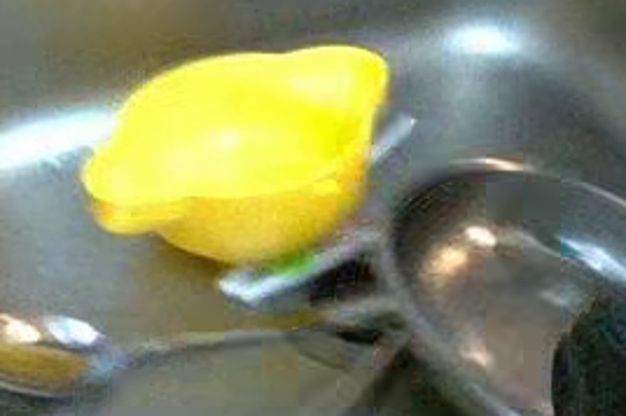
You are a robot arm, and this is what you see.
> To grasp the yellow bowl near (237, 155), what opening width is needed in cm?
11.7 centimeters
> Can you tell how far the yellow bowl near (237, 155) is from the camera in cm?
38.2 centimeters
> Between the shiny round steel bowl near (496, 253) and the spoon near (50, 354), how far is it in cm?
18.2 centimeters
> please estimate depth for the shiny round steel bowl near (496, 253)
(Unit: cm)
37.9 centimeters
